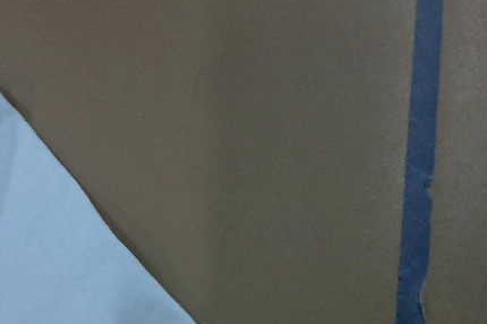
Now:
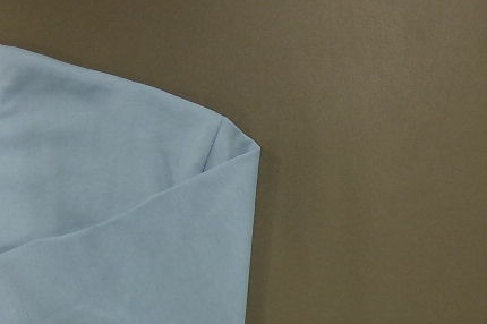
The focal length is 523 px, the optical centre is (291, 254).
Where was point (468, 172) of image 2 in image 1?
[322, 217]
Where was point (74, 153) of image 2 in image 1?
out of view
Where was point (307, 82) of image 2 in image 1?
[120, 54]
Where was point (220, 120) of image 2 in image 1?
out of view
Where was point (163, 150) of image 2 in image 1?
out of view
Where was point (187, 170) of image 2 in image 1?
out of view
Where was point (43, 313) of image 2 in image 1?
out of view
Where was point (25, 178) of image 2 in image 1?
out of view
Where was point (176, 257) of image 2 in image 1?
out of view
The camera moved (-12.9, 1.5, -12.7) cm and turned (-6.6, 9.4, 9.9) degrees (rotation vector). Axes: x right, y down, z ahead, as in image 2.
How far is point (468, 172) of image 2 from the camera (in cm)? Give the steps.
In image 1: (322, 217)
Lens distortion: small
Without the rotation = (322, 217) rotated by (6.6, -9.4, -9.9) degrees = (224, 158)
Disparity in x = 224 - 468 = -244 px
Pixels from centre = 224 - 291 = -67 px
Depth = (focal length * move right - pixels from centre * move ahead) / disparity = (523 * (-12.9) - (-67) * (-12.7)) / (-244) = (-6746.7 - 850.9) / (-244) = -7597.6 / (-244) = 31.1 cm
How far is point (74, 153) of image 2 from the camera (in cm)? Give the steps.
In image 1: out of view, so can't triangulate
Depth ≈ 31.8 cm
